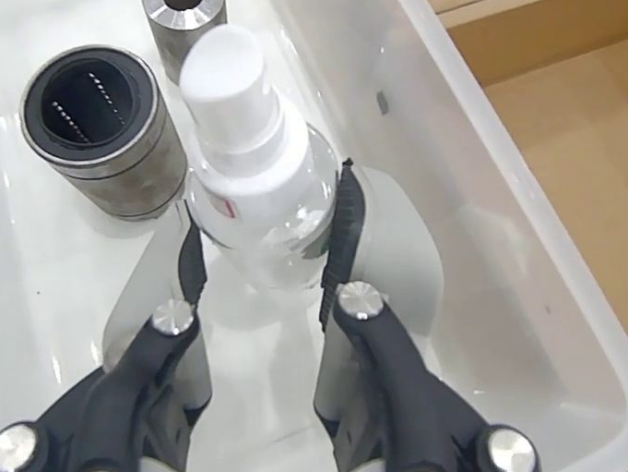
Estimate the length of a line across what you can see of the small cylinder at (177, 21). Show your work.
True span ≈ 3.5 cm
Endpoints: (151, 31), (225, 5)
Apparent span = √((225 − 151)² + (31 − 5)²) = 78 px
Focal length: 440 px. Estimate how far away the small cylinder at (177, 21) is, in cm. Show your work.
Distance = focal length × true span / apparent span = 440 × 3.5 / 78 = 19.7 cm
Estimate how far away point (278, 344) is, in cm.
20.2
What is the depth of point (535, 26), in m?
0.204
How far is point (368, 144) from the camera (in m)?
0.207
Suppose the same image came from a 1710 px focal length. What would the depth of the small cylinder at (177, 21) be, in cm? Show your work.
Distance = focal length × true span / apparent span = 1710 × 3.5 / 78 = 76.7 cm
